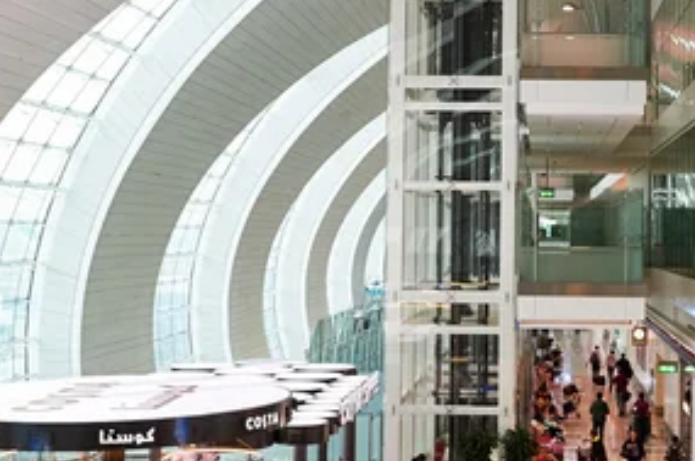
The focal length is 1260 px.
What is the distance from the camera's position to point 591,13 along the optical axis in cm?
3239

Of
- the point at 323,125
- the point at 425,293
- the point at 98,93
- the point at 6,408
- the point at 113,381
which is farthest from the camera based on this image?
the point at 323,125

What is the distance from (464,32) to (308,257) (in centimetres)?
3572

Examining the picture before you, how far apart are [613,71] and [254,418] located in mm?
20775

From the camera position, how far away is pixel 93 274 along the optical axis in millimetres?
31577

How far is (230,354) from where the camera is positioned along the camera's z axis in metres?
46.3

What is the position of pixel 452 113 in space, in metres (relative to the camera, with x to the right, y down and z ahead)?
(2.10, -2.33, 25.26)

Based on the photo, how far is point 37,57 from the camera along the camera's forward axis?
2210 cm

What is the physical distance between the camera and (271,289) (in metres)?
59.5

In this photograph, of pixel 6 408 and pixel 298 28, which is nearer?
pixel 6 408

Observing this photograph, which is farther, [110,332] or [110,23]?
[110,332]

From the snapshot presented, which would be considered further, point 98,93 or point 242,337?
point 242,337

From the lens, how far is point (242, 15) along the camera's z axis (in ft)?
92.8

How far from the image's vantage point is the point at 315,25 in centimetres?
3179

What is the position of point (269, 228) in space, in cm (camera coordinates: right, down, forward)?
(-288, -7, 4738)

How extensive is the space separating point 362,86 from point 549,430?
1634cm

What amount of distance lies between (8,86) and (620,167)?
27764 mm

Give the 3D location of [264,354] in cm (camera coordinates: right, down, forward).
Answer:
(-342, 516, 5245)

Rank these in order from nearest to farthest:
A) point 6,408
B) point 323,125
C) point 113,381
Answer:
1. point 6,408
2. point 113,381
3. point 323,125

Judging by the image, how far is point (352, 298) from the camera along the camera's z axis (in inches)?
3127

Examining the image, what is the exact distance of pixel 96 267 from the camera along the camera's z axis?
1243 inches

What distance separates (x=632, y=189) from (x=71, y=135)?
1880cm

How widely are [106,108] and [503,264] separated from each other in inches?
408
